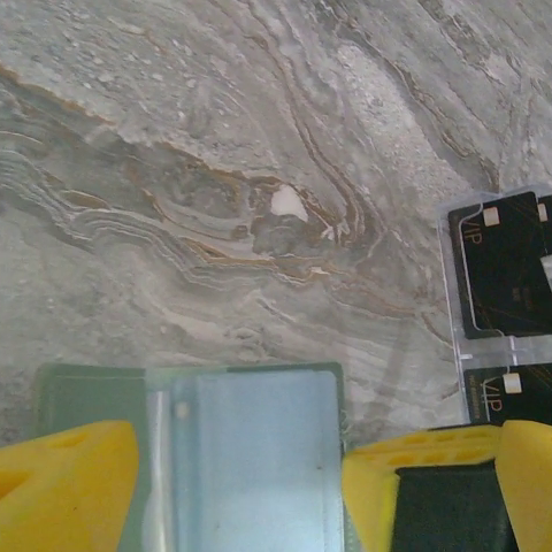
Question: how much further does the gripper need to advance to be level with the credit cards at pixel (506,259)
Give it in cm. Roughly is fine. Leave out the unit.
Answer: 19

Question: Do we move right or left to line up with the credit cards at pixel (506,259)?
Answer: right

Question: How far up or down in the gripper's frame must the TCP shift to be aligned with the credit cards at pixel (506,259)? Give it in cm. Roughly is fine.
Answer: 4 down

